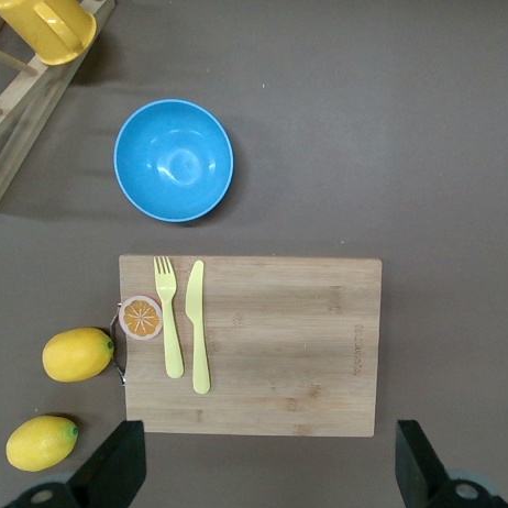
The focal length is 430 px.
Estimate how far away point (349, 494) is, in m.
0.591
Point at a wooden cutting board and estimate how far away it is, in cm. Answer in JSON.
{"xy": [293, 323], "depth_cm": 54.4}
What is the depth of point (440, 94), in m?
0.517
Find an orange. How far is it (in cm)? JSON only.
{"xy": [139, 313], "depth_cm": 53.8}
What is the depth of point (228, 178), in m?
0.482
